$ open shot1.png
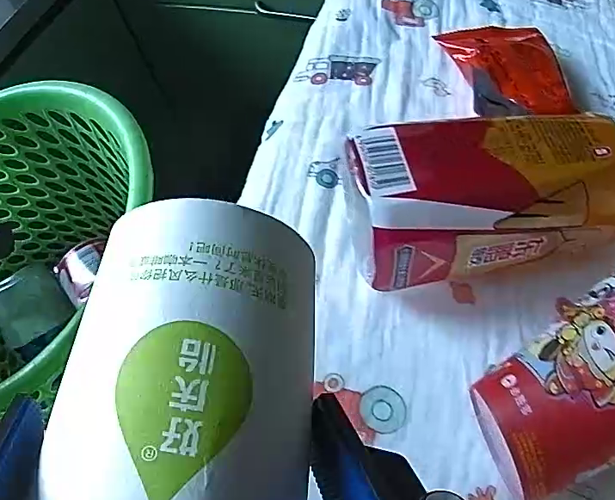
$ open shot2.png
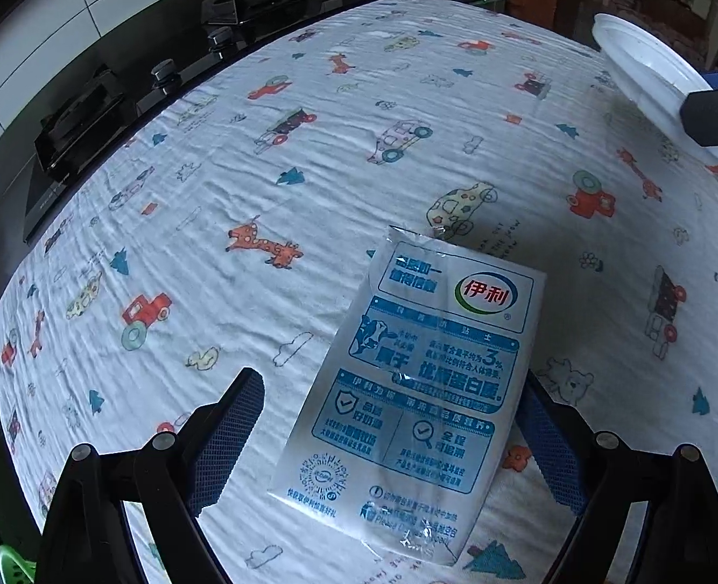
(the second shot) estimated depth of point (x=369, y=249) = 6.7 inches
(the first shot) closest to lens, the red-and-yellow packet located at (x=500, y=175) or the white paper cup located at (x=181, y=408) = the white paper cup
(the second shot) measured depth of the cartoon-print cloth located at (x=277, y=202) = 7.6 inches
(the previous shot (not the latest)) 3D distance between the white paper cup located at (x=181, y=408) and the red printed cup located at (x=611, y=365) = 6.2 inches
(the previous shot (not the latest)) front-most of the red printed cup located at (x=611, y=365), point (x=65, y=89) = the red printed cup located at (x=611, y=365)
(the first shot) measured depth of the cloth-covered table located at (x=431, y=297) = 10.1 inches
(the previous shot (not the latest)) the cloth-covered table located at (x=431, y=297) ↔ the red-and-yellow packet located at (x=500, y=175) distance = 2.9 inches
